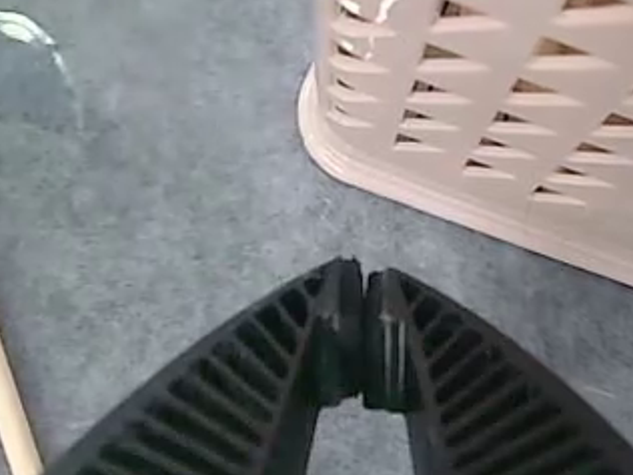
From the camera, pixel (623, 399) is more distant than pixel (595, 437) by 0.119 meters.
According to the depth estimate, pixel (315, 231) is 0.220 meters from the camera.
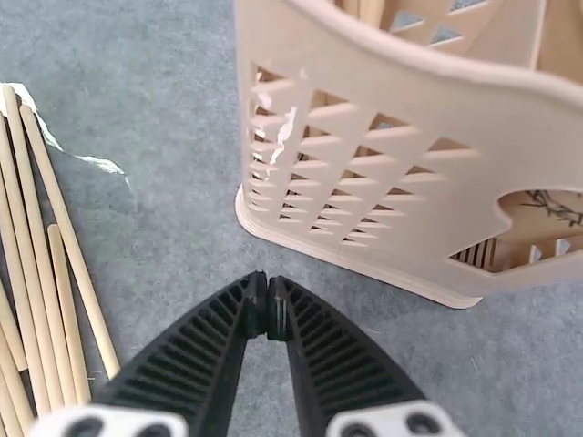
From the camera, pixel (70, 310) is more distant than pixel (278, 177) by 0.046 meters.
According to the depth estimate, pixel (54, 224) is 0.209 meters from the camera.
